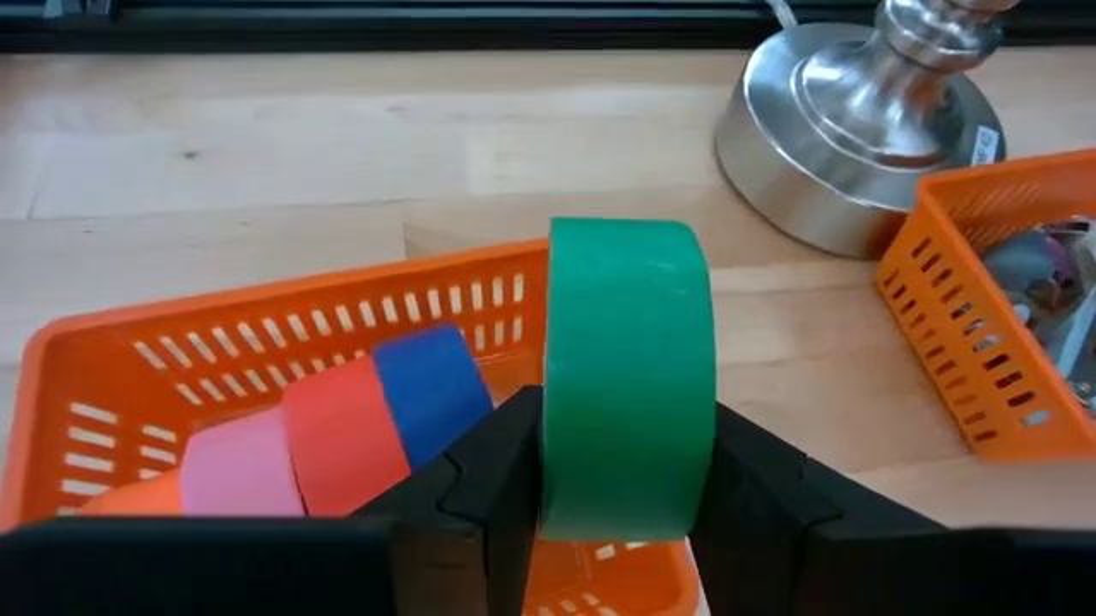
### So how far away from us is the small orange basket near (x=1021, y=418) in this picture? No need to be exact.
0.19 meters

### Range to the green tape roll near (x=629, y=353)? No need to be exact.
0.08 meters

